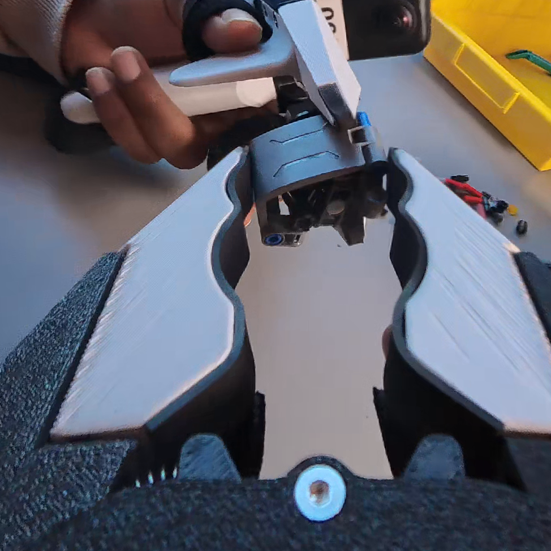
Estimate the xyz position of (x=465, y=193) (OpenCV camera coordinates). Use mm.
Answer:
(149, -65, 332)

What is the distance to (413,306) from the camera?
0.263 feet

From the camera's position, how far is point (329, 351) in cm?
23.5

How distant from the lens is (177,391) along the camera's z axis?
7.2cm

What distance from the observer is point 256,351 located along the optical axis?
0.227 m

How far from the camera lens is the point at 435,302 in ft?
0.263

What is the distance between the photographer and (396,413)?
8.3 cm

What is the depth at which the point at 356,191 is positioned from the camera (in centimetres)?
13.2

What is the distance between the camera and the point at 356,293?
0.848 ft

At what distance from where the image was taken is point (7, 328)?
0.207 meters
